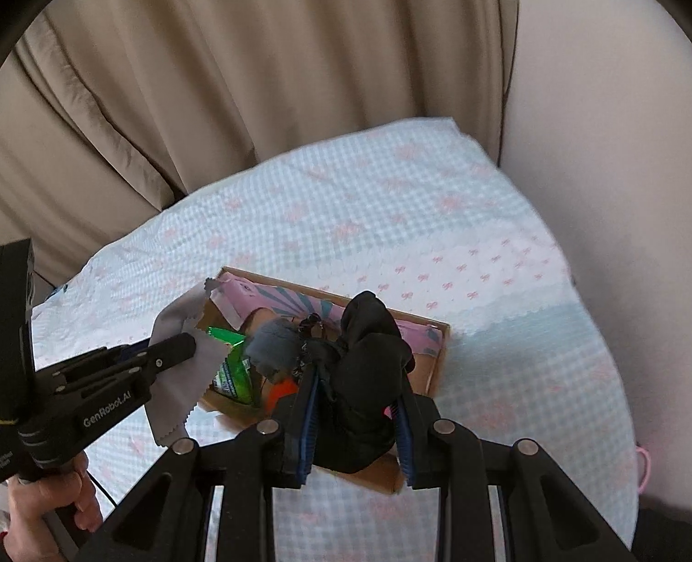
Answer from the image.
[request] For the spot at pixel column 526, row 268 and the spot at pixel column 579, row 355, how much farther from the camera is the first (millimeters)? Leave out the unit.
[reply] 87
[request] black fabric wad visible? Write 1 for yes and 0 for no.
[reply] 1
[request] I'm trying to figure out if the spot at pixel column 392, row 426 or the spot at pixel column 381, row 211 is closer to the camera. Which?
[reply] spot at pixel column 392, row 426
